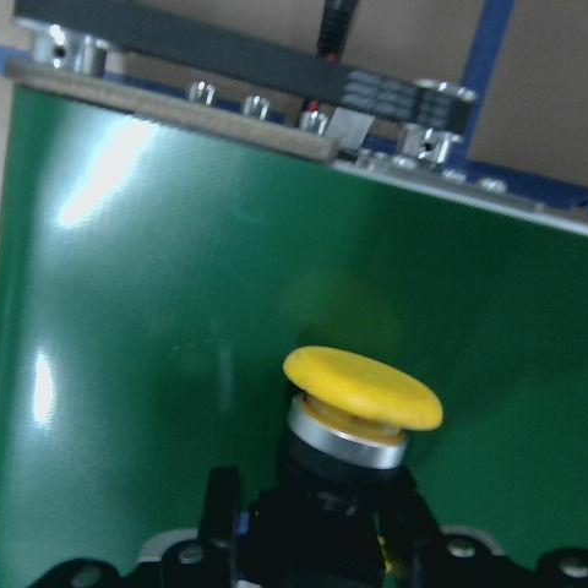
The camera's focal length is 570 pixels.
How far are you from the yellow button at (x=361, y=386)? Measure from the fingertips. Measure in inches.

Approximately 1.7 in.

